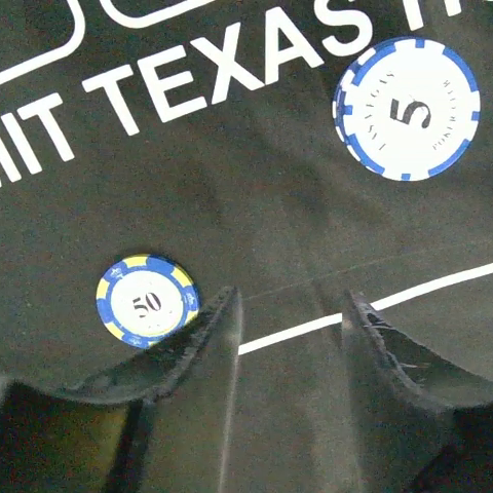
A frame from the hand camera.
required lateral move for the blue-and-white chip located at column 406, row 102: right
fingers to the yellow-and-blue striped poker chip located at column 146, row 290 forward along the approach axis: 0.017 meters
the blue-and-white chip located at column 406, row 102 forward separation from the fingertips along the gripper's axis: 0.033 meters
fingertip-to-yellow-and-blue striped poker chip located at column 146, row 290 lateral offset: 0.057 meters to the left
